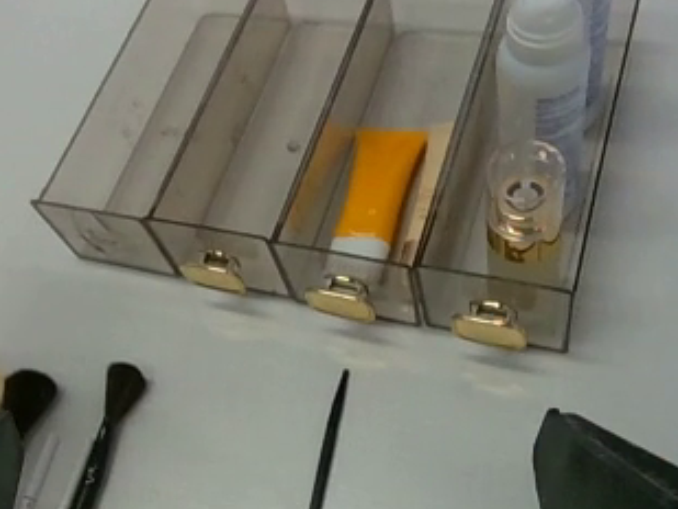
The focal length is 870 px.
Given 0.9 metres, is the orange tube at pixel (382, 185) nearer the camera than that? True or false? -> true
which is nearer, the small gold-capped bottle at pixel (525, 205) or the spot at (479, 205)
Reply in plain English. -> The nearer to the camera, of the small gold-capped bottle at pixel (525, 205) and the spot at (479, 205), is the small gold-capped bottle at pixel (525, 205).
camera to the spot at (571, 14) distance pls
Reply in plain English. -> The spot at (571, 14) appears at a camera distance of 0.395 metres.
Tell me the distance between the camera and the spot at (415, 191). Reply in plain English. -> The spot at (415, 191) lies at roughly 0.537 metres from the camera.
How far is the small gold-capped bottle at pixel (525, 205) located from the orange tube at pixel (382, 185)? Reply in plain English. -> The actual distance between the small gold-capped bottle at pixel (525, 205) and the orange tube at pixel (382, 185) is close to 0.139 metres.
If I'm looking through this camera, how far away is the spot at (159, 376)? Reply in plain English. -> From the look of it, the spot at (159, 376) is 0.505 metres from the camera.
